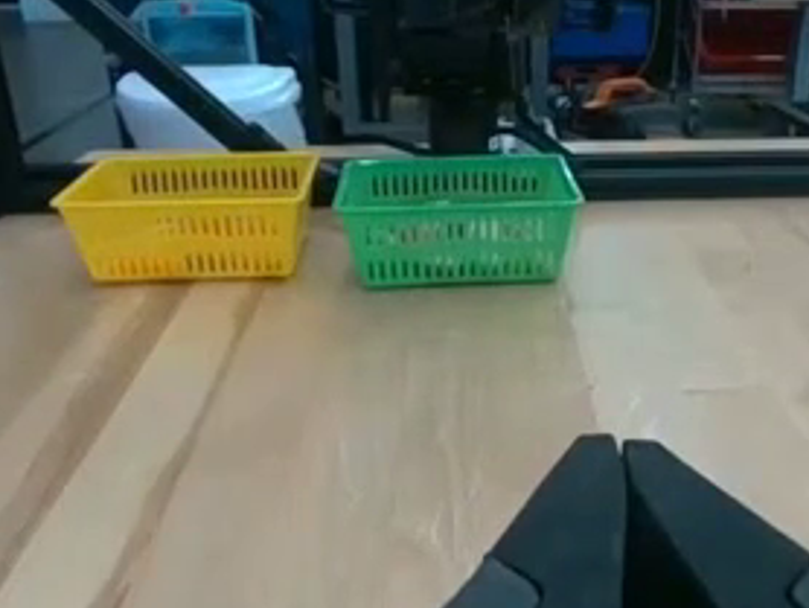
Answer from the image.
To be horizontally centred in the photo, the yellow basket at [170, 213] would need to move right.
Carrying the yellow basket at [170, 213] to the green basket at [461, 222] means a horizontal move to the right in the frame.
